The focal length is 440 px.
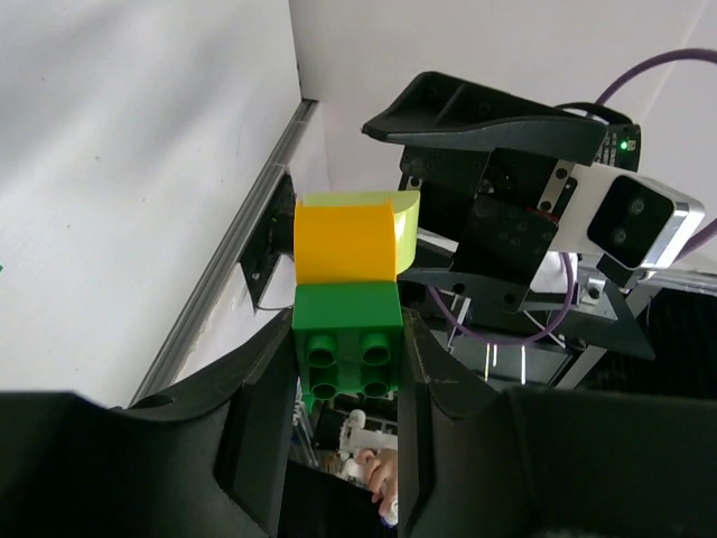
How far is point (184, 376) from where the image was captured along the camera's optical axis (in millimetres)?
486

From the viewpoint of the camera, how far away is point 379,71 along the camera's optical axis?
2.386 feet

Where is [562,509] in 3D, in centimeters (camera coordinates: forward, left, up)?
(3.5, -1.7, -1.9)

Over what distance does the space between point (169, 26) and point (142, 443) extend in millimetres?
427

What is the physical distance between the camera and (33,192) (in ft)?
0.90

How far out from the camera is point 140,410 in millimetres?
63

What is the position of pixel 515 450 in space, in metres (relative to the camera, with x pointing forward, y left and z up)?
(0.041, -0.015, -0.016)

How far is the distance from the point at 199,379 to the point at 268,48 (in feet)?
1.93

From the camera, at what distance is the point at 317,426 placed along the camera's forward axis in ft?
3.88

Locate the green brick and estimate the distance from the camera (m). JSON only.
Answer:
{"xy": [347, 319], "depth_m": 0.127}

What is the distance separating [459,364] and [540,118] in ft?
0.54

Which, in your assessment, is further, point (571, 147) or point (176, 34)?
point (176, 34)

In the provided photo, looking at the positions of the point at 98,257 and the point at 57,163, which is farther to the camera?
the point at 98,257

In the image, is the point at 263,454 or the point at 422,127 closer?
the point at 263,454

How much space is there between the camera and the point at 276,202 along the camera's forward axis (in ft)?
2.17

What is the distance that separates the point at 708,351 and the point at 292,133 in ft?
11.04

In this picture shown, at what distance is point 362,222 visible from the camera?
0.14 meters

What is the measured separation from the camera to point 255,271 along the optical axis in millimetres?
627
